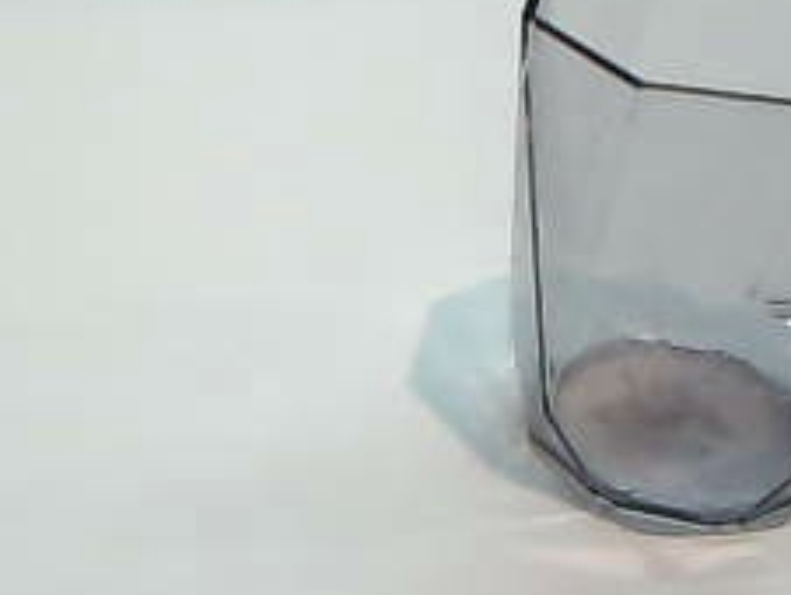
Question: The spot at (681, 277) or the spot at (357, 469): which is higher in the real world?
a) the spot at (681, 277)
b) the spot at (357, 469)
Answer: a

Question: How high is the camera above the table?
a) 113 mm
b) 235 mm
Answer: b

